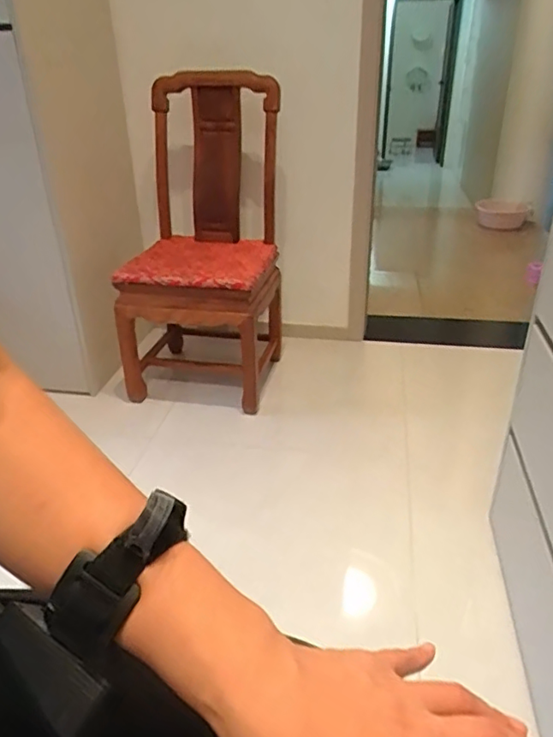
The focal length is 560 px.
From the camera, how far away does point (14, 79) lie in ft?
5.037

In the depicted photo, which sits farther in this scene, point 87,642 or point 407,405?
point 407,405

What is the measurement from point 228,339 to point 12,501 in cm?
153.0

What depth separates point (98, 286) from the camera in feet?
5.912

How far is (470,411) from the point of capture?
1.795 meters

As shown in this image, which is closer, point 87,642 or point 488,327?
point 87,642

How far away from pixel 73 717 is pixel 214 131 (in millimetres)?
1802

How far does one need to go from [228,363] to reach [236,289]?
0.955ft

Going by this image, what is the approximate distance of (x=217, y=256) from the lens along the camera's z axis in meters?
1.810

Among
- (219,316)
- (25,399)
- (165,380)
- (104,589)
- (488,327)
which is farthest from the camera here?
(488,327)

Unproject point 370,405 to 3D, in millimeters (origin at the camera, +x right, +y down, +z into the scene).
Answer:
(350, 139, 2095)

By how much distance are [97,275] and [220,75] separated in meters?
0.749

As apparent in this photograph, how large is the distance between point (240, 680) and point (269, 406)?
2.035 m

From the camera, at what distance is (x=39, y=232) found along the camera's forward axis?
1.737m

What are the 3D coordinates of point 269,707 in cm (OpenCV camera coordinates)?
(-0.3, 14.4, 23.7)

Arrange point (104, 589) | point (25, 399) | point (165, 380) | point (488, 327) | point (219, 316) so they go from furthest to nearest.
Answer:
point (488, 327) → point (165, 380) → point (219, 316) → point (25, 399) → point (104, 589)

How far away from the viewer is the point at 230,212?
6.406ft

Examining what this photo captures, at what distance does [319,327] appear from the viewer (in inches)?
93.37

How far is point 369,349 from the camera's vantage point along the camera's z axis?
2.211 meters

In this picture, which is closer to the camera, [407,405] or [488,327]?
[407,405]

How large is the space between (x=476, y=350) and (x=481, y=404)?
63.6 centimetres

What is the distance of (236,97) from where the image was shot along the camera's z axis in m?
1.776

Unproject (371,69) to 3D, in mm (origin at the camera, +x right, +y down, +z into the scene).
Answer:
(302, -955, 1789)
